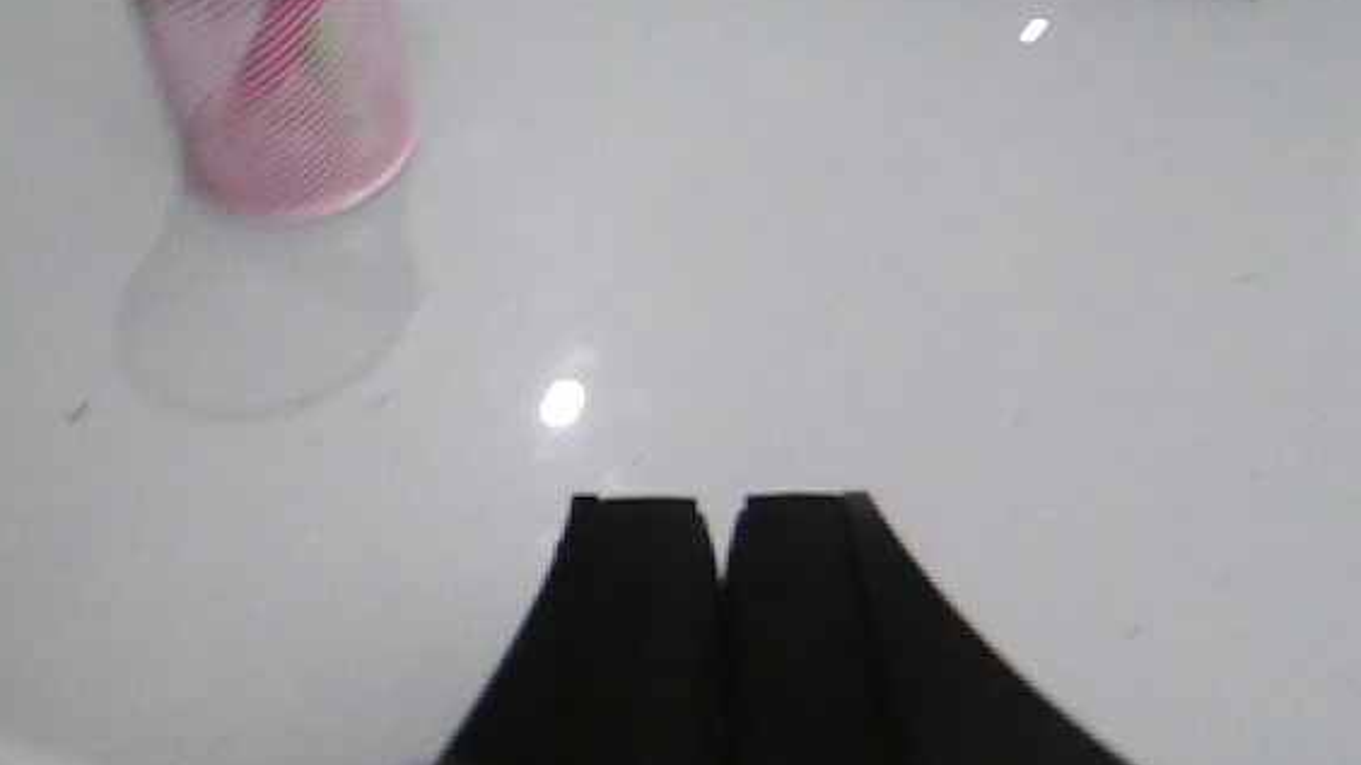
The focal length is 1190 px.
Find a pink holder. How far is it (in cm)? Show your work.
Location: (278, 61)
Opposite edges: (146, 32), (394, 8)
Size in the image = √((394 - 146)² + (32 - 8)²) = 249 px
Actual size ≈ 7.3 cm
Depth = focal length × actual size / size in the image = 1190 × 7.3 / 249 = 34.9 cm
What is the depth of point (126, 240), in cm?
40.2
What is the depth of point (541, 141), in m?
0.441
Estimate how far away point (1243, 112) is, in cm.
46.8
